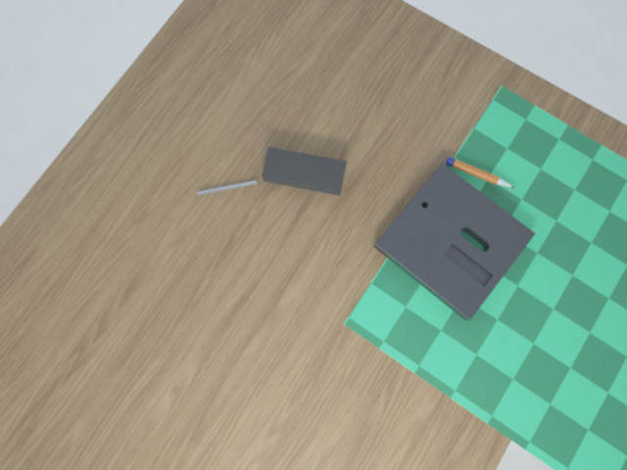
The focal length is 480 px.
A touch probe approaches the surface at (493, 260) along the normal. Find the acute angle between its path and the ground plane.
90°
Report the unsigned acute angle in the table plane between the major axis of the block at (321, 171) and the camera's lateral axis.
11°
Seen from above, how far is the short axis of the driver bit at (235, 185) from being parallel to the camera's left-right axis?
77°
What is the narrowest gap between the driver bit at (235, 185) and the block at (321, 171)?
0.7 cm
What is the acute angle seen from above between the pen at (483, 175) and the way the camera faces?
67°
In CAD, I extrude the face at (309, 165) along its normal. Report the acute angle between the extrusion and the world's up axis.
0°
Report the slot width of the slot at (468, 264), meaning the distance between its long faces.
1.7 cm
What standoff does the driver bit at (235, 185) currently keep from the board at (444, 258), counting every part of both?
15.5 cm
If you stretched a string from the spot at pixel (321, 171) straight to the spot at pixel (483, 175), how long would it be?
19.0 cm
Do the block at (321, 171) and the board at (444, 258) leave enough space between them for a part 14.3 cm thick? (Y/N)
N
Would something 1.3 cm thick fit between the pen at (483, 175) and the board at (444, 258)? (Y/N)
N
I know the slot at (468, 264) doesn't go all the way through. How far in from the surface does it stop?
0.5 cm
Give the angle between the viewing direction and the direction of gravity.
12°
